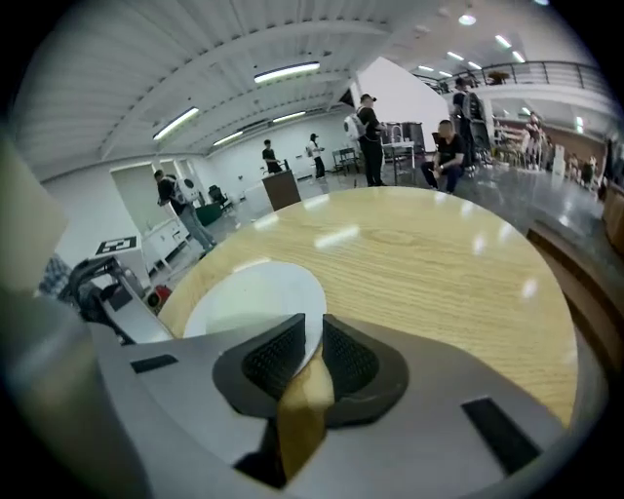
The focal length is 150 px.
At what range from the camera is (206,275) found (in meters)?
0.231

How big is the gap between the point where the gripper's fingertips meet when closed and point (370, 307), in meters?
0.056

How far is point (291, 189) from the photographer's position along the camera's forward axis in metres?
2.080

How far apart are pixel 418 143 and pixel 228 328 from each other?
5.018 metres

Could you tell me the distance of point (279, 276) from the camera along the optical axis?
6.98 inches

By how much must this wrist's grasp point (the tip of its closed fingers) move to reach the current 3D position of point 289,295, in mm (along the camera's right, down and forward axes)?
(-17, 0, 42)

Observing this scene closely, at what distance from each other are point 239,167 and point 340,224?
6.603m

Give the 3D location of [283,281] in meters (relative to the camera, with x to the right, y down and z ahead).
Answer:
(-0.034, 0.043, 0.169)

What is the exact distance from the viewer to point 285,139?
492.4 cm

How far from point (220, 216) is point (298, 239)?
5515mm

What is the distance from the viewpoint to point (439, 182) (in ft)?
5.346

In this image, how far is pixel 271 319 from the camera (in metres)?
0.129

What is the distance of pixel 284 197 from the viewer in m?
2.125

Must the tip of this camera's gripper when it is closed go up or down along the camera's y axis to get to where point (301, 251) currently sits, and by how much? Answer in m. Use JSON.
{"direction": "up", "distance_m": 0.043}

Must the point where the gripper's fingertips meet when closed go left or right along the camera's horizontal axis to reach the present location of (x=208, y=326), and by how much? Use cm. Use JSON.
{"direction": "left", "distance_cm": 11.1}

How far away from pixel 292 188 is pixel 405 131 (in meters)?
3.522

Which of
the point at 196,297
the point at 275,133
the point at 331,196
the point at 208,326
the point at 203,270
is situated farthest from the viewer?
the point at 275,133

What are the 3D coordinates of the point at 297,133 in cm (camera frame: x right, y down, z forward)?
(-55.4, -427.3, 483.8)

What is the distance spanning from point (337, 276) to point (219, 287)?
0.167 metres

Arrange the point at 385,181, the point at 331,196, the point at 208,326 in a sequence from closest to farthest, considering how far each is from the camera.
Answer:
1. the point at 208,326
2. the point at 331,196
3. the point at 385,181

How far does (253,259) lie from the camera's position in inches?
9.23

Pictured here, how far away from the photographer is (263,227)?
13.38 inches

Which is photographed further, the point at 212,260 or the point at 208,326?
the point at 212,260

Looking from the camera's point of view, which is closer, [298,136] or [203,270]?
[203,270]

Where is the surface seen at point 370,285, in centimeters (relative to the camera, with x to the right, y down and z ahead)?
(5.6, 3.8, 13.2)

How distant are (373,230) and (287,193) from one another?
2087 millimetres

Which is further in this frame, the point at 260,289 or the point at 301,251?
the point at 301,251
